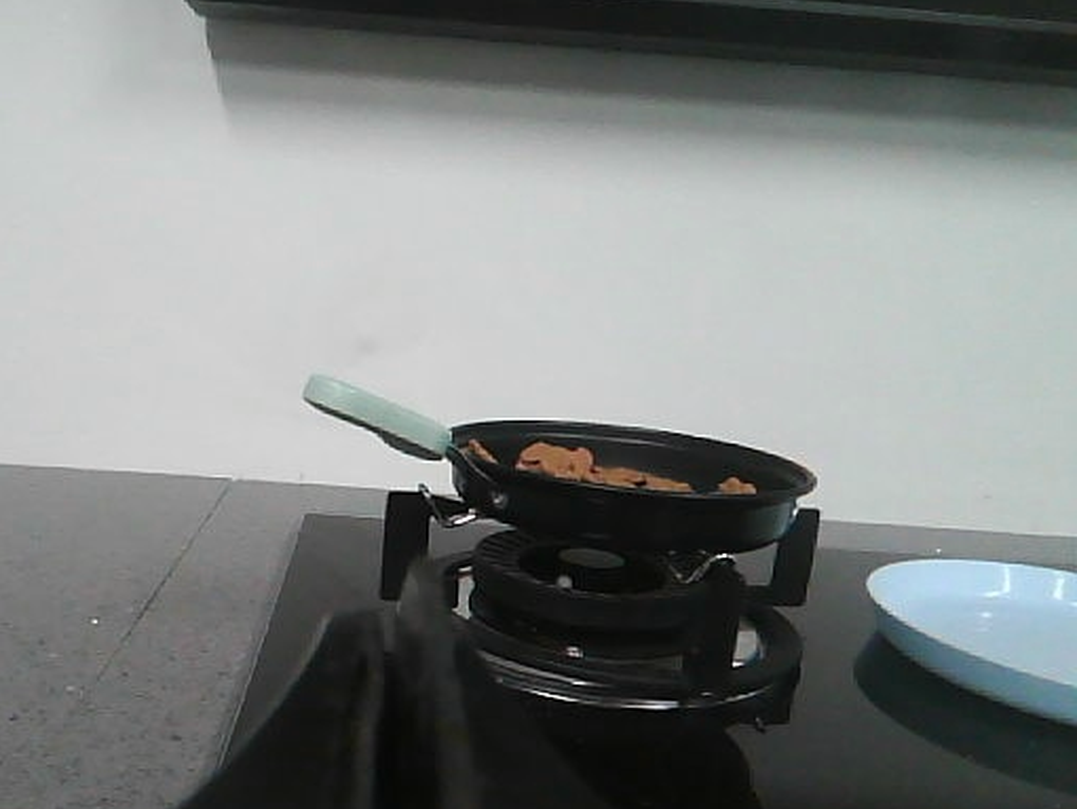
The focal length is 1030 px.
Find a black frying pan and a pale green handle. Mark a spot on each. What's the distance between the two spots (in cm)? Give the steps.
Black frying pan: pixel (634, 501), depth ≈ 39.3 cm
Pale green handle: pixel (376, 415), depth ≈ 39.1 cm
Offset in the image plane ≈ 10.3 cm
Depth offset = 39.3 − 39.1 = 0.2 cm
Straight-line distance = √(offset in the image plane² + depth offset²) = √(10.3² + 0.2²) = 10.3 cm
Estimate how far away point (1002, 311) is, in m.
0.73
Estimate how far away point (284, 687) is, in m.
0.41
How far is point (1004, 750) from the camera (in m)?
0.39
